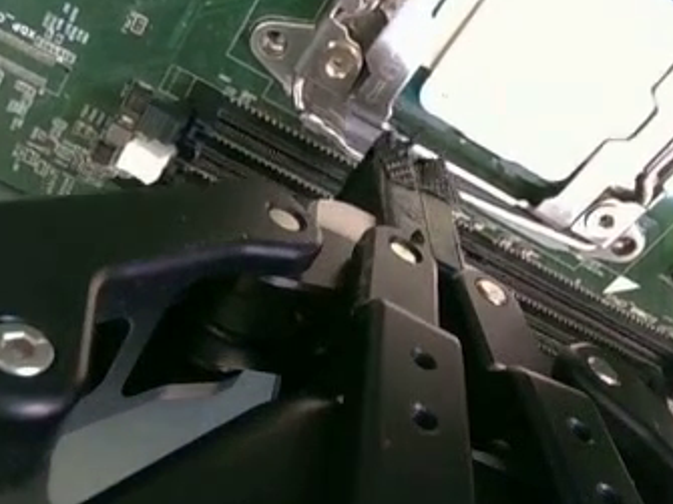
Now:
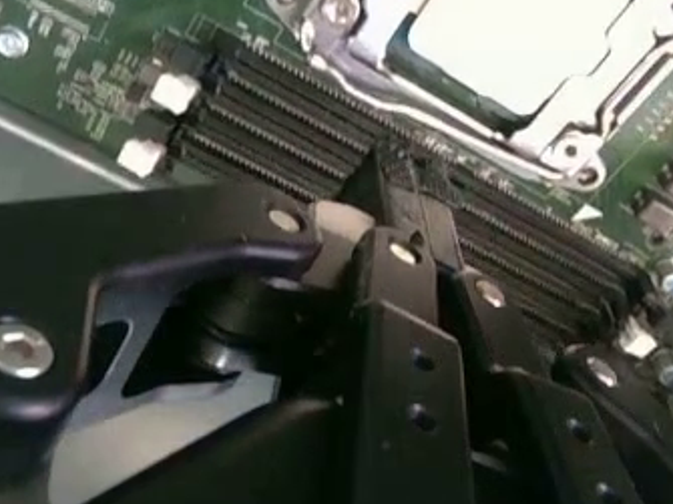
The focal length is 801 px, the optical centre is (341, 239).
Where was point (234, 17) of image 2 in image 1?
[215, 69]
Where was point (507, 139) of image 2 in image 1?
[533, 208]
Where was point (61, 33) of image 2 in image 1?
[14, 86]
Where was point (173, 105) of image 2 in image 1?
[143, 175]
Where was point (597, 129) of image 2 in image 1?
[638, 196]
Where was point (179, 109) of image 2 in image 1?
[151, 178]
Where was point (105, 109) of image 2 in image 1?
[68, 171]
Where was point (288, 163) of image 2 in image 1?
hidden
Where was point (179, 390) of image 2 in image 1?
on the gripper
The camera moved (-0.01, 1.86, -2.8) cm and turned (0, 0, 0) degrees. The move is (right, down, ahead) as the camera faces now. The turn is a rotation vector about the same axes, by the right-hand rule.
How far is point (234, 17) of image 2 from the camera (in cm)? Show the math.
Match in image 1: (215, 69)
Lens distortion: small
Without the rotation = (215, 69) rotated by (0, 0, 0) degrees = (215, 69)
Shift in y = 69 − 17 = 52 px
Pixels from centre = 69 − 239 = -170 px
Depth = (focal length × move down − pixels from centre × move ahead) / shift = (801 × 1.86 − (-170) × (-2.8)) / 52 = (1489.86 − 476) / 52 = 1013.86 / 52 = 19.5 cm
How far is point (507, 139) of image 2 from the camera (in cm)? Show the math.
Match in image 1: (533, 208)
Lens distortion: small
Without the rotation = (533, 208) rotated by (0, 0, 0) degrees = (533, 208)
Shift in y = 208 − 139 = 69 px
Pixels from centre = 208 − 239 = -31 px
Depth = (focal length × move down − pixels from centre × move ahead) / shift = (801 × 1.86 − (-31) × (-2.8)) / 69 = (1489.86 − 86.8) / 69 = 1403.06 / 69 = 20.3 cm
